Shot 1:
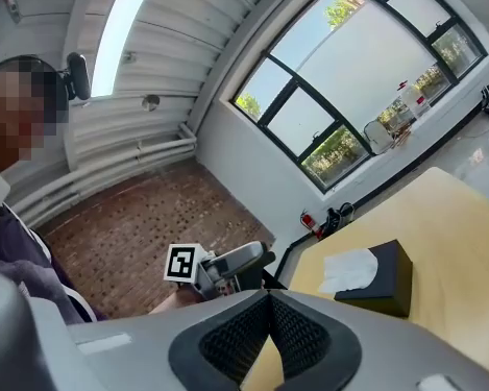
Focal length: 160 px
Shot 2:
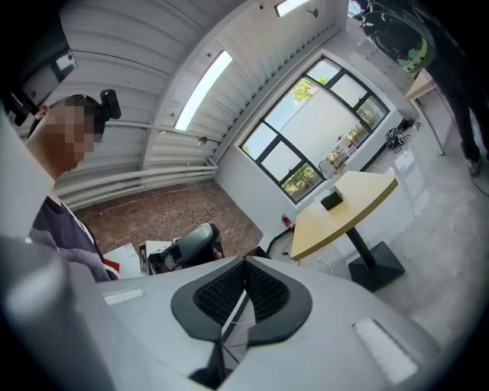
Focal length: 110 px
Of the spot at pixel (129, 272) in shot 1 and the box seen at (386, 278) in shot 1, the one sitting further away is the spot at pixel (129, 272) in shot 1.
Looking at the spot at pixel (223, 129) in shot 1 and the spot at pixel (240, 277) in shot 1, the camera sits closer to the spot at pixel (240, 277) in shot 1.
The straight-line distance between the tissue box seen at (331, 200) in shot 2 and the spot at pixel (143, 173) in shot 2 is 6.8 feet.
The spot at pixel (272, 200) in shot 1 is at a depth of 8.1 feet.
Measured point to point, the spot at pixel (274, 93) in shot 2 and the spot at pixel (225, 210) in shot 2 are 9.5 feet apart.
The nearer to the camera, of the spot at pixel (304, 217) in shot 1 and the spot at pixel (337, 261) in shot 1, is the spot at pixel (337, 261) in shot 1.
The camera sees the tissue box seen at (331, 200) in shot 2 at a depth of 1.8 feet.
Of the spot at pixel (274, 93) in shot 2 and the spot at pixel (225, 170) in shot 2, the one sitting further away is the spot at pixel (225, 170) in shot 2.
